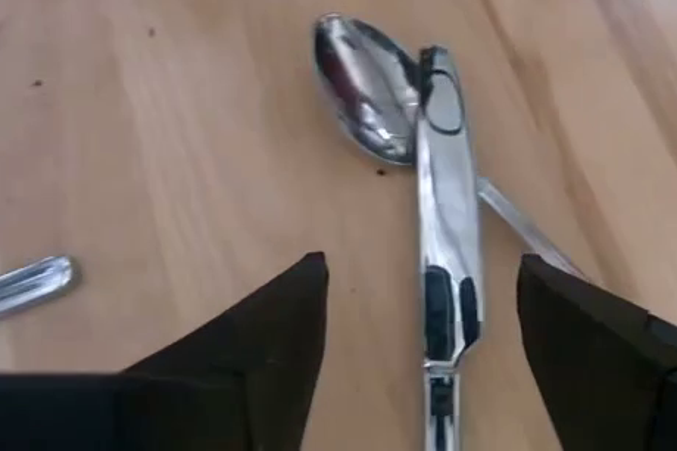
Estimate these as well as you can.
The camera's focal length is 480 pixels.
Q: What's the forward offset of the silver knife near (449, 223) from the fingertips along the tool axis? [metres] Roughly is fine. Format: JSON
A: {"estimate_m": 0.05}
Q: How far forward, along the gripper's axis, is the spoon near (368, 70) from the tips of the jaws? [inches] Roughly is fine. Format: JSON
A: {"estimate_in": 3}
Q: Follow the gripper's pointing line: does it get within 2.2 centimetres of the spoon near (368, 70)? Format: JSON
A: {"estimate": false}
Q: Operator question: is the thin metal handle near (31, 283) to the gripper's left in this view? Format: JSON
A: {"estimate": true}
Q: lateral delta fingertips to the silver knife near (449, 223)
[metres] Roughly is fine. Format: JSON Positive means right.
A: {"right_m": 0.01}
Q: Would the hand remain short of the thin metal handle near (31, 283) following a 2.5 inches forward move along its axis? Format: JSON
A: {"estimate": false}
